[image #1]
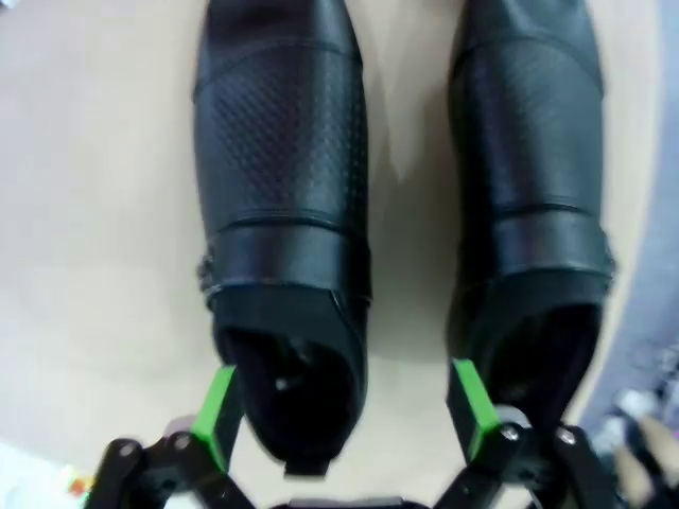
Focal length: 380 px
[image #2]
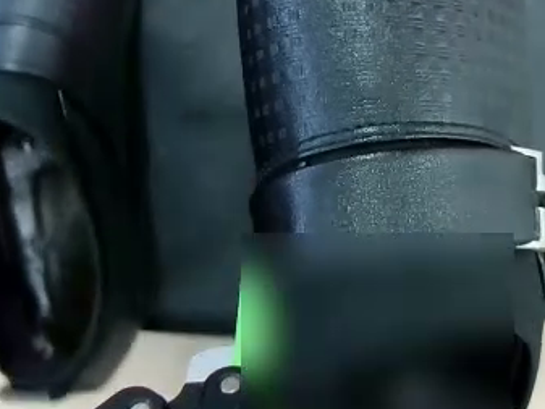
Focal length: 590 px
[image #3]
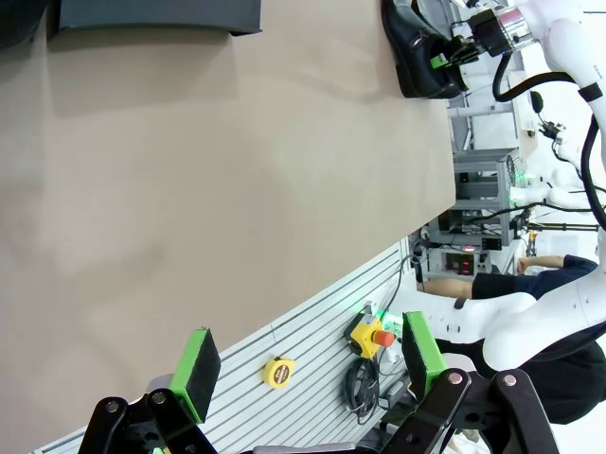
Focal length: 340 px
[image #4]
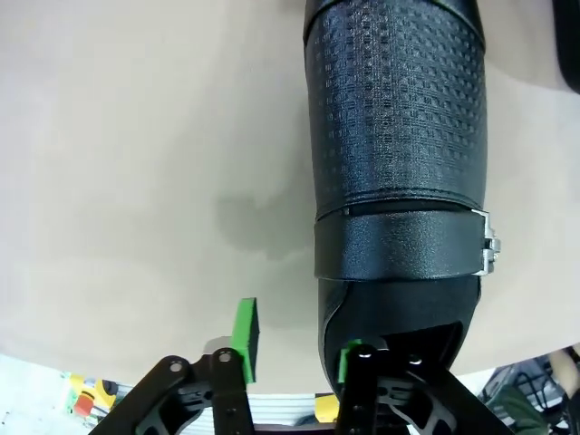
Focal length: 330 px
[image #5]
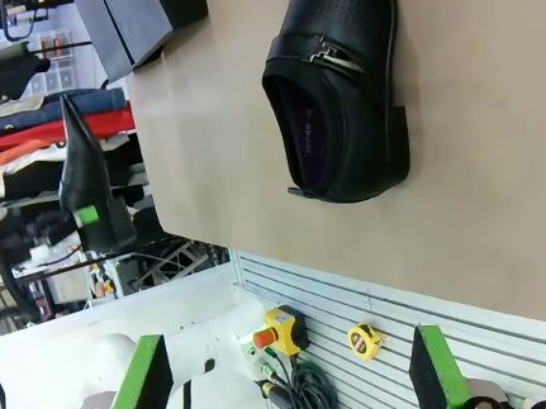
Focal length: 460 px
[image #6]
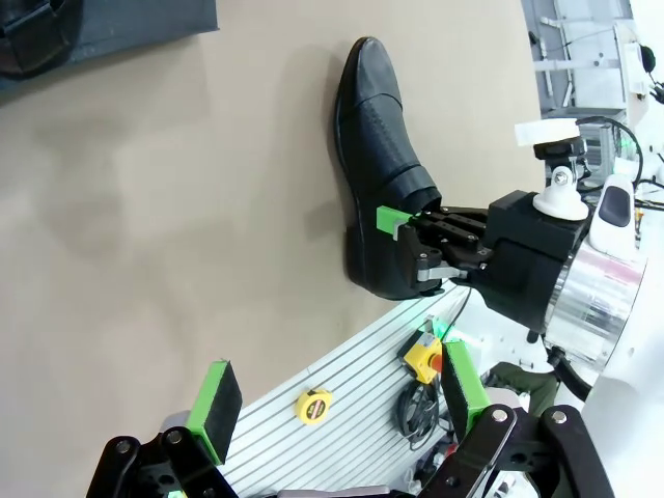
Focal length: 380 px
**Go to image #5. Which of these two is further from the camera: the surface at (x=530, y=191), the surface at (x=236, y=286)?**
the surface at (x=236, y=286)

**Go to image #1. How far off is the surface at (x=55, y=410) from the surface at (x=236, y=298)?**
42.2cm

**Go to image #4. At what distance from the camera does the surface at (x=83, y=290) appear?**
23.0cm

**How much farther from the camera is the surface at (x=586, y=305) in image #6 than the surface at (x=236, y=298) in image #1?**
5.5cm

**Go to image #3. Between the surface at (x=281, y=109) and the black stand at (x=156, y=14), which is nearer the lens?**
the black stand at (x=156, y=14)

